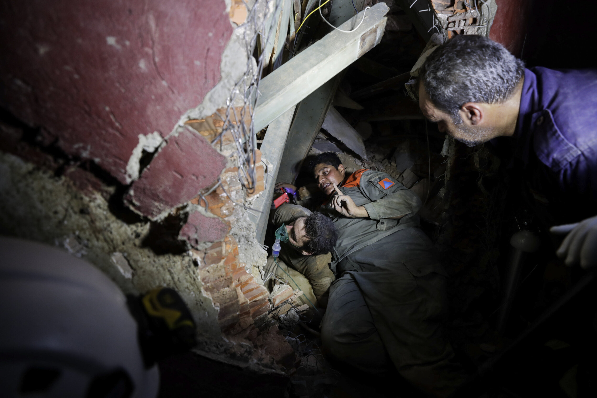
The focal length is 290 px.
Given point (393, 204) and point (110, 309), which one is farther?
point (393, 204)

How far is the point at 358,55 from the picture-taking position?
1.77 m

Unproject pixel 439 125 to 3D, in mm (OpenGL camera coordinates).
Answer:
(880, 458, -1782)

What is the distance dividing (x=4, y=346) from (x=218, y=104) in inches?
37.5

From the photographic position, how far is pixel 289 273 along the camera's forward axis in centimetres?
306

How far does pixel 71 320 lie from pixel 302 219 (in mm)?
2291

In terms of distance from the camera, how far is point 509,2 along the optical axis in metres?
1.83

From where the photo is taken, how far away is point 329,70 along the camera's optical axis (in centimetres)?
163

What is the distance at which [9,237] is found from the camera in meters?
0.84

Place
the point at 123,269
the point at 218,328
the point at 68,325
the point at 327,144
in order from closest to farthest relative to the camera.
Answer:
the point at 68,325, the point at 123,269, the point at 218,328, the point at 327,144

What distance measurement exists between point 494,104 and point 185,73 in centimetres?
152

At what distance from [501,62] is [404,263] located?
5.99 ft

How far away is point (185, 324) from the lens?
0.94 m

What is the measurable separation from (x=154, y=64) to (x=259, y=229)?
143 cm

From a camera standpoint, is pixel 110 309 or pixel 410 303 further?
pixel 410 303

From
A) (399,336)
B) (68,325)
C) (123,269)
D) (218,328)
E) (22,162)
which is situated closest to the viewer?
(68,325)

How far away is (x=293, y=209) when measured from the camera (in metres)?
3.20

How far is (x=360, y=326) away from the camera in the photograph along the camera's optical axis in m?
2.47

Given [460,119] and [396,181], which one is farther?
[396,181]

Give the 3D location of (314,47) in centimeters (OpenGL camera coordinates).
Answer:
(9, 84, -157)

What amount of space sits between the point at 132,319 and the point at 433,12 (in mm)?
2359

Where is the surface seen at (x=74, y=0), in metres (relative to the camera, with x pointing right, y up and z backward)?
(-0.64, 0.56, -0.81)

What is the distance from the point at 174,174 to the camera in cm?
114
